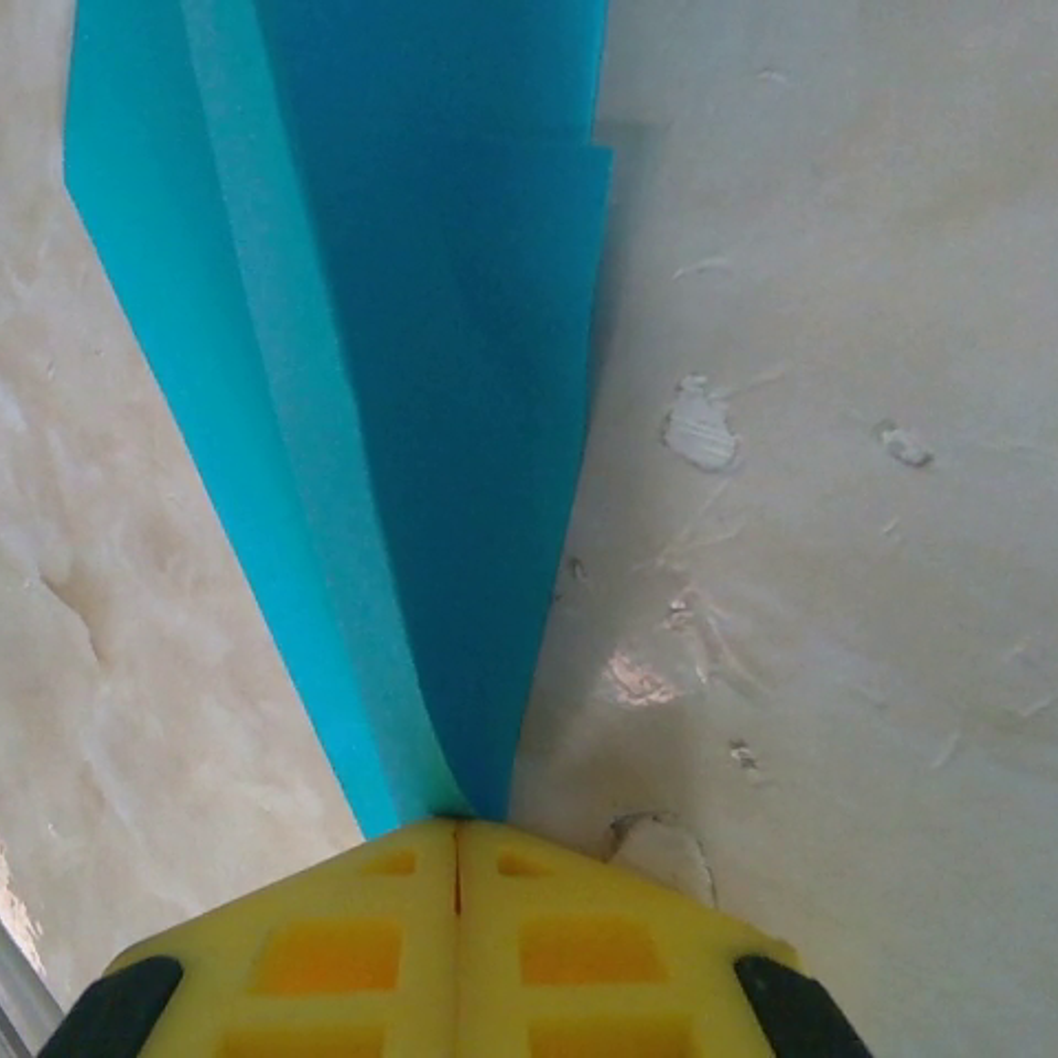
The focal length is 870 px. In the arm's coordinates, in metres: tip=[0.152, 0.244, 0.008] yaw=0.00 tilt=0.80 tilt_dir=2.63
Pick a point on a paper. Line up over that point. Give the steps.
Paper: at (406, 333)
Where the gripper would land: (474, 856)
Gap right in the image ≈ 0.002 m
Gap up in the image ≈ 0.055 m
Image right, in the arm's axes = (cos(yaw), sin(yaw)) = (cos(0.00), sin(0.00)) = (1.000, 0.000)
Image up, in the arm's axes = (-sin(yaw), cos(yaw)) = (0.000, 1.000)
Move = gap right * image right + gap up * image up = 0.002 * (1.000, 0.000) + 0.055 * (0.000, 1.000) = (0.002, 0.055) m
New position = tip + move = (0.152, 0.244) + (0.002, 0.055) = (0.154, 0.299) m
Length of the move = sqrt(0.002^2 + 0.055^2) = 0.055 m
Lined up before moving (within 0.02 m)? 0.055 >= 0.02, so no
